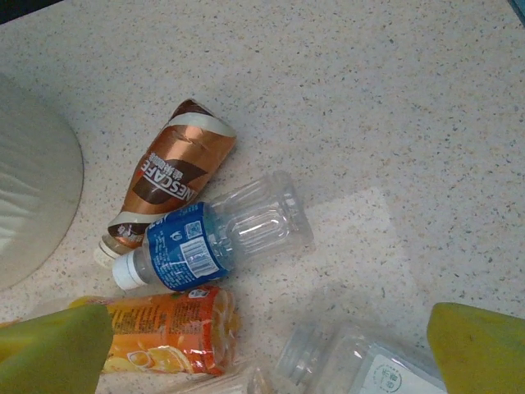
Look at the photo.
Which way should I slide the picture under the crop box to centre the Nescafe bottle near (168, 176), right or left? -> Right.
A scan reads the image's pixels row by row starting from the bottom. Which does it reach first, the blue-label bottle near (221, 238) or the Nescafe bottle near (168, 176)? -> The blue-label bottle.
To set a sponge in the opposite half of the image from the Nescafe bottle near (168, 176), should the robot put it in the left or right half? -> Right.
